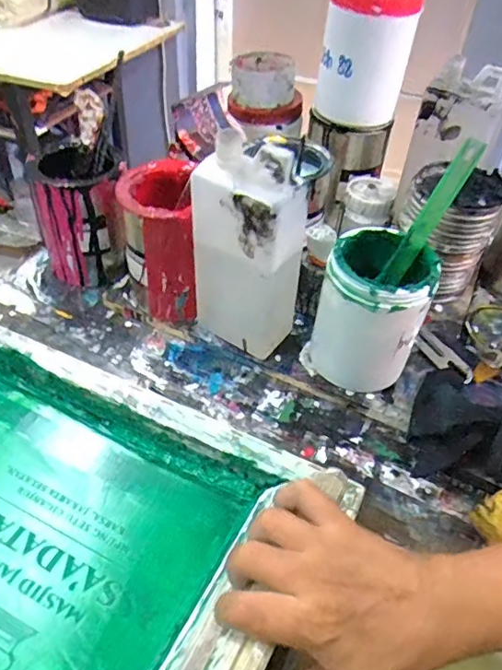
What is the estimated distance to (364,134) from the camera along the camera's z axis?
2.149 feet

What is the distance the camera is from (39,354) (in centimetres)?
52.3

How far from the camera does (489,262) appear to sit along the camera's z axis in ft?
2.30

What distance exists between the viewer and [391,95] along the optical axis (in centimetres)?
64.1

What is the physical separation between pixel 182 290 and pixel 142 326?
0.08m

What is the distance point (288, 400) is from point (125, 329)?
8.32 inches

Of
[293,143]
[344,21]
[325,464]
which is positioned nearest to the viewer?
[325,464]

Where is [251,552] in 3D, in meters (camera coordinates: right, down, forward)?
(0.000, 0.129, 0.311)

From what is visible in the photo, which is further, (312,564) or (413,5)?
(413,5)

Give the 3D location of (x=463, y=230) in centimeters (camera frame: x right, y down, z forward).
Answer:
(23.4, -11.5, 57.8)

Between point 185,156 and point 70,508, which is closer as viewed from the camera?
point 70,508

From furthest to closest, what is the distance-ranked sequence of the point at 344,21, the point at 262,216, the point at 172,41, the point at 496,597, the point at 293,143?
the point at 172,41
the point at 293,143
the point at 344,21
the point at 262,216
the point at 496,597

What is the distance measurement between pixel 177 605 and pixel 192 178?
0.35 metres

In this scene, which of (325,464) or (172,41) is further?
(172,41)

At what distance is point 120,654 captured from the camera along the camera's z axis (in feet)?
1.23

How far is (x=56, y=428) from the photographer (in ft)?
1.66

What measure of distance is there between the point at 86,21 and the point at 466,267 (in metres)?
1.75

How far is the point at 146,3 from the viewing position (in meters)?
1.72

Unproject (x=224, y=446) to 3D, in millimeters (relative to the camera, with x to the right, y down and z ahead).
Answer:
(-23, 97, 456)

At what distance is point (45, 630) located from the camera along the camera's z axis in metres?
0.38

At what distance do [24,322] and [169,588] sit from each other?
1.171 ft

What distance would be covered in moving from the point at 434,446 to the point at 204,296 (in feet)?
0.92

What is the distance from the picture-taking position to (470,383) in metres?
0.57
